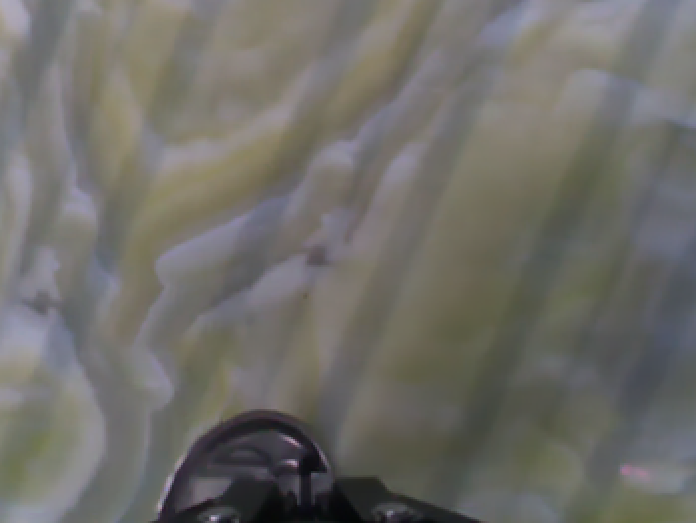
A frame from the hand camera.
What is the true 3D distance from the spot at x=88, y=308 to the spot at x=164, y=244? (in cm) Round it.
3 cm
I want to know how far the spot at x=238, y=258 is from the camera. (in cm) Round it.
26 cm
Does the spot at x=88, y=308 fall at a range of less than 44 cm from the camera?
yes
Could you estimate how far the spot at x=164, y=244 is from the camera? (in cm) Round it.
26 cm
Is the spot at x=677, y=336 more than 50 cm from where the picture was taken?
no
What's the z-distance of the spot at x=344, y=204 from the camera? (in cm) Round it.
26 cm
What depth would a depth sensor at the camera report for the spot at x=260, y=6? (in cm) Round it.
26 cm
